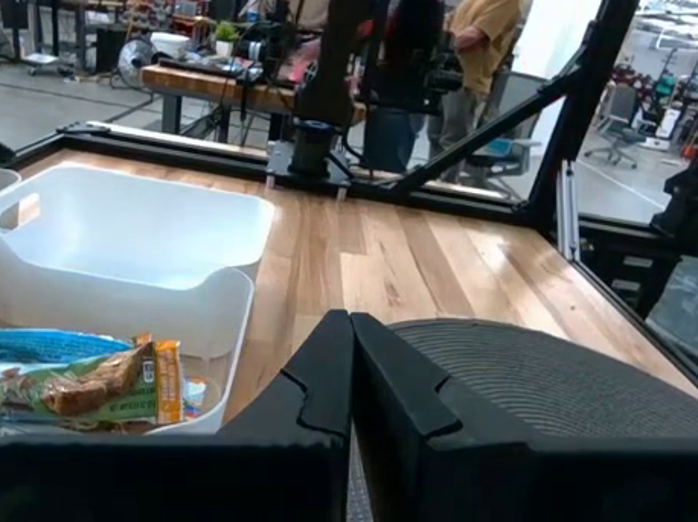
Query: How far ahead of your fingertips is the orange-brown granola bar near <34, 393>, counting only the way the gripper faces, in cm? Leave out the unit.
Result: 9.7
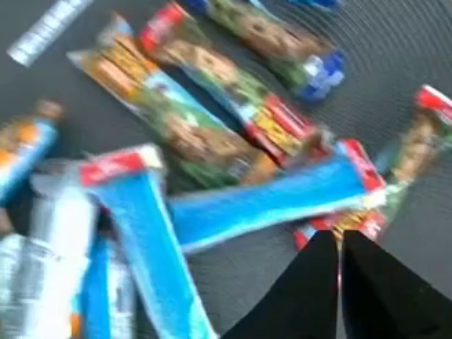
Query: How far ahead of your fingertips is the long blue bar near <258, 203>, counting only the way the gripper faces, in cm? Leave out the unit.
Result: 12.7
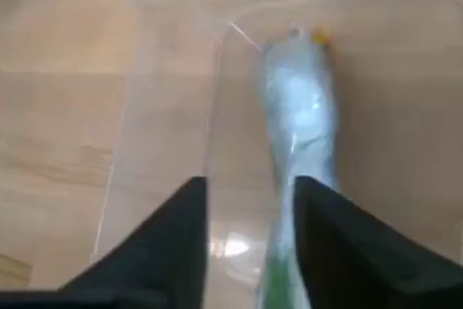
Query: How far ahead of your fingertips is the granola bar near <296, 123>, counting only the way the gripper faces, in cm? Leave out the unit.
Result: 7.1
